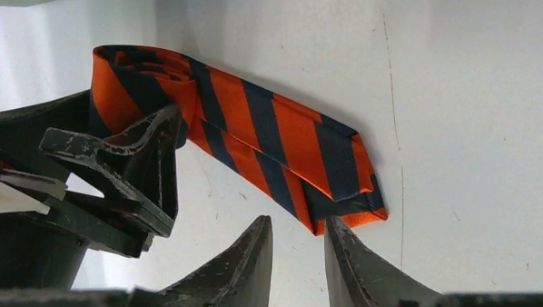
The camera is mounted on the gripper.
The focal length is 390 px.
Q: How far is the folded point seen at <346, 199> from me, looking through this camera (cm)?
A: 21.4 cm
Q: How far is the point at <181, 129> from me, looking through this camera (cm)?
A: 26.9 cm
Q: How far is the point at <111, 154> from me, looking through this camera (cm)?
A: 17.7 cm
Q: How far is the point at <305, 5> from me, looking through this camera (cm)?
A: 21.8 cm
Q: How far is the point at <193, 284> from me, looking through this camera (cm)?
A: 8.4 cm
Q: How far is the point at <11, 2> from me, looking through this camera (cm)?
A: 39.5 cm
